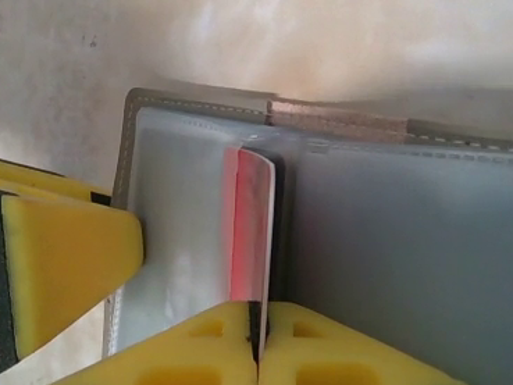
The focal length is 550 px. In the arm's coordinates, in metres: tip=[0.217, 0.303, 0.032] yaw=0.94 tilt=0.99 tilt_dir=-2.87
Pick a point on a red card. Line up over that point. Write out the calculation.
Red card: pixel (253, 231)
Going straight down, the gripper lands at: (334, 314)
Gap right in the picture: about -0.017 m
Gap up in the picture: about 0.015 m
Picture right, in the arm's axes = (cos(yaw), sin(yaw)) = (cos(0.94), sin(0.94)) = (0.590, 0.808)
Picture up, in the arm's axes = (-sin(yaw), cos(yaw)) = (-0.808, 0.590)
Move = gap right * picture right + gap up * picture up = -0.017 * (0.590, 0.808) + 0.015 * (-0.808, 0.590) = (-0.022, -0.005) m
Target = tip + move = (0.217, 0.303) + (-0.022, -0.005) = (0.195, 0.298) m
Distance to move = sqrt((-0.022)^2 + (-0.005)^2) = 0.023 m
Lined up before the move (within 0.02 m)? 0.023 >= 0.02, so no
